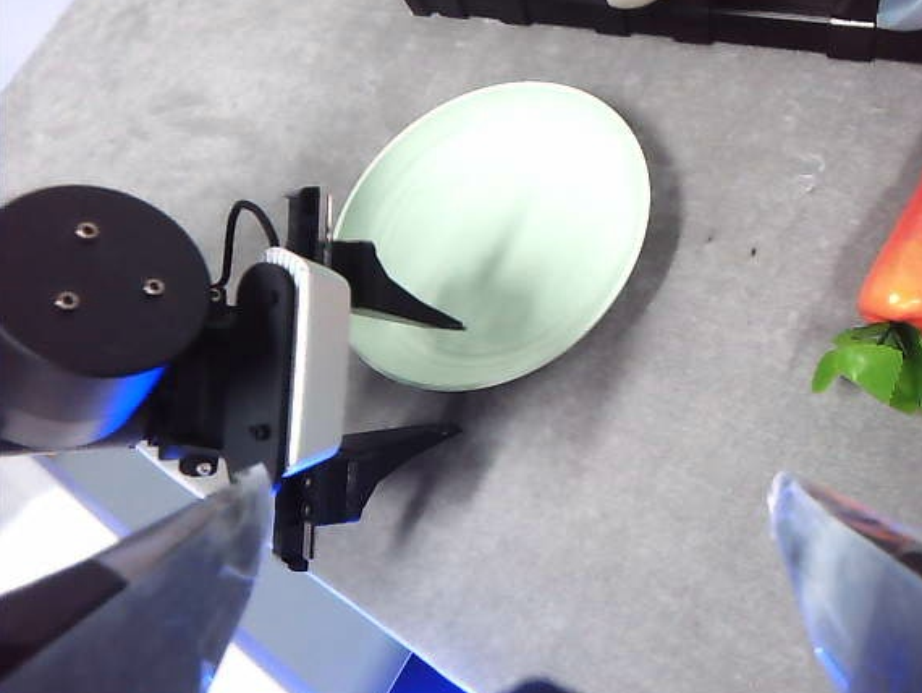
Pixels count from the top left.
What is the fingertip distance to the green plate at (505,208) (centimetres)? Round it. Approximately 34 cm.
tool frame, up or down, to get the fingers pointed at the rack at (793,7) In the tool frame, pointing straight at the rack at (793,7) requires the gripper to move up.
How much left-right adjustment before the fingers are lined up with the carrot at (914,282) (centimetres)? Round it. 16 cm to the right to line up with the carrot at (914,282).
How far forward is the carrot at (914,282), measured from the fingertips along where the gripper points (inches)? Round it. 7 in along the approach axis.
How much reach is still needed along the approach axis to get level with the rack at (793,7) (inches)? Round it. 13 in more.
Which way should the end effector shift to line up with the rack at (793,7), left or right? The rack at (793,7)? right.
